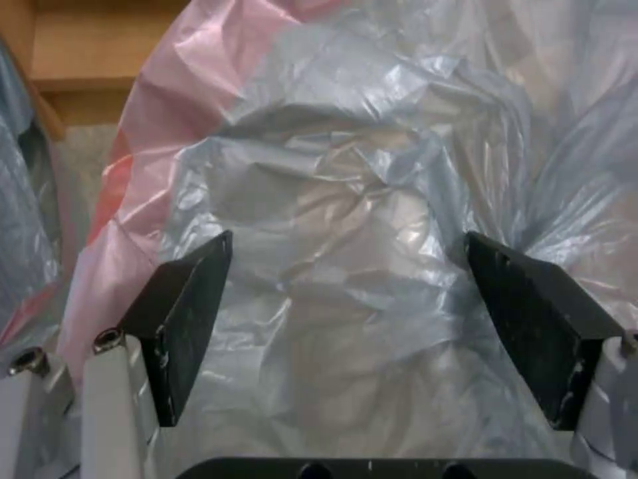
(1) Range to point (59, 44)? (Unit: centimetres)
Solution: About 34.3 centimetres
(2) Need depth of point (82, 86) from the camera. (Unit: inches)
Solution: About 13.5 inches
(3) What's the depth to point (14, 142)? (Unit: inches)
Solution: About 11.6 inches
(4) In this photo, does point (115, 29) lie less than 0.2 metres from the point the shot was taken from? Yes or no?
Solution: No
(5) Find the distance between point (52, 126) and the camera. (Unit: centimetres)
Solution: About 35.5 centimetres
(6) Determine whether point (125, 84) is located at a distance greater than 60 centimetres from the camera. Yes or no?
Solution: No
